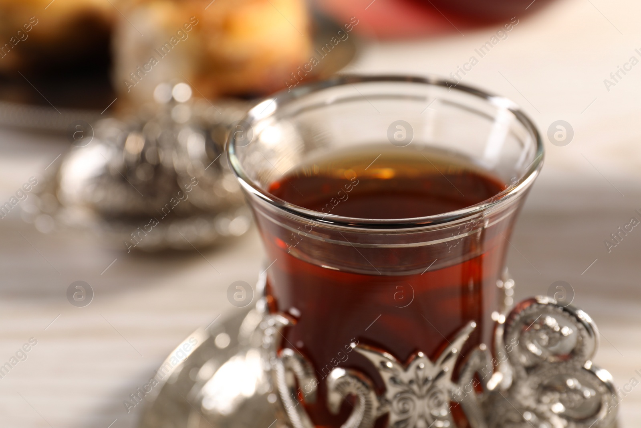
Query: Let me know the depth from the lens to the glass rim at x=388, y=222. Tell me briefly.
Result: Roughly 7.1 in from the viewpoint.
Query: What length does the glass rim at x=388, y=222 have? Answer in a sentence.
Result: I make the glass rim at x=388, y=222 about 2.4 in.
